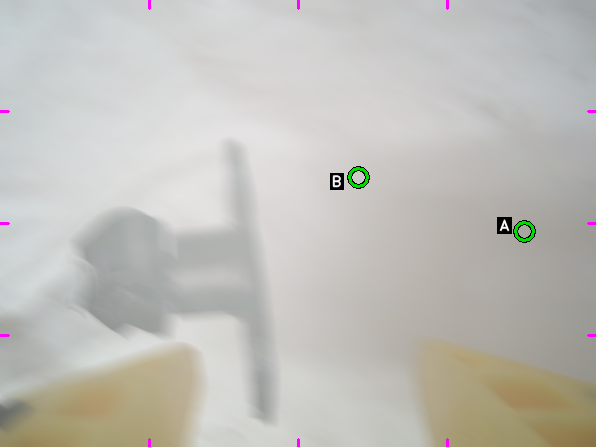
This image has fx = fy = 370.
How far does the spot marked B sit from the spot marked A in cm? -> Around 6.5 centimetres.
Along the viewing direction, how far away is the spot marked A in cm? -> Around 13.1 centimetres.
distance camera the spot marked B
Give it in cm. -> Around 15.4 centimetres.
